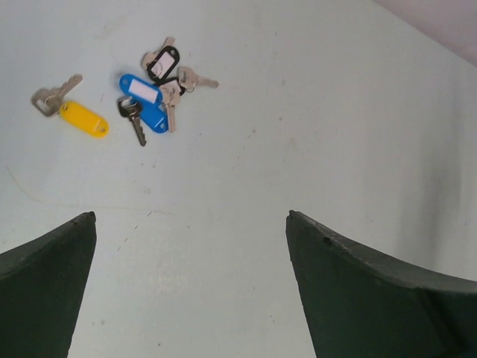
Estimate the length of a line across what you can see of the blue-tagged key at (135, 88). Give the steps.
Real span ≈ 4.7 cm
Endpoints: (120, 81), (161, 102)
Apparent span = √((161 - 120)² + (102 - 81)²) = 46 px
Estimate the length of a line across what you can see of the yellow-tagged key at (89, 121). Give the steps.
Real span ≈ 4.9 cm
Endpoints: (61, 105), (107, 132)
Apparent span = √((107 - 61)² + (132 - 105)²) = 53 px
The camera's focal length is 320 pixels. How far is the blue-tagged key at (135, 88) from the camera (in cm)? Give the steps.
Depth = focal length × real span / apparent span = 320 × 4.7 / 46 = 32.7 cm
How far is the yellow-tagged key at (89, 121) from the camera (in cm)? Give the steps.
Depth = focal length × real span / apparent span = 320 × 4.9 / 53 = 29.6 cm
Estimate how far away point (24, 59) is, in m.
0.29
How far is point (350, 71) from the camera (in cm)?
48.8
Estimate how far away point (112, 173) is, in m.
0.32
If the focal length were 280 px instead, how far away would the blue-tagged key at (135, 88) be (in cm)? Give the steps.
Depth = focal length × real span / apparent span = 280 × 4.7 / 46 = 28.6 cm
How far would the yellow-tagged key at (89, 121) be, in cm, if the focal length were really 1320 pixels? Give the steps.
Depth = focal length × real span / apparent span = 1320 × 4.9 / 53 = 122.0 cm
